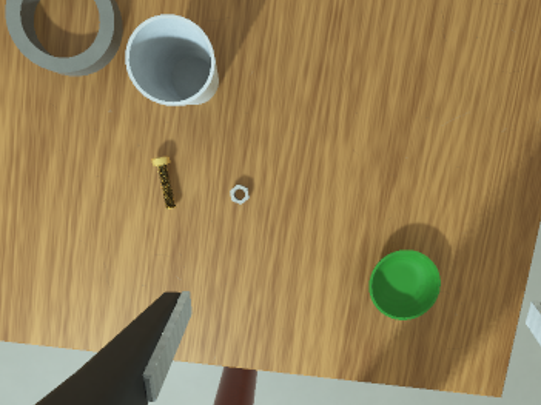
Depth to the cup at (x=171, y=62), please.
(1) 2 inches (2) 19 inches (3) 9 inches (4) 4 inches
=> (2)
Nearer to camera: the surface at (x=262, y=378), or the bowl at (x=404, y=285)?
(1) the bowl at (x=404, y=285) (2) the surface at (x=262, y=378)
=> (1)
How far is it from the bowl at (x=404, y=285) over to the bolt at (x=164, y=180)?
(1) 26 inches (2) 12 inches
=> (2)
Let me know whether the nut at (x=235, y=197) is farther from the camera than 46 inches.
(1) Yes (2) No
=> (2)
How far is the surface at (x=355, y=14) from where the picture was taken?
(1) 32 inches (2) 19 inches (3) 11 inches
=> (2)
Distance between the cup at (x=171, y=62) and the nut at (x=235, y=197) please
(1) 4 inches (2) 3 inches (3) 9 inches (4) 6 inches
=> (4)
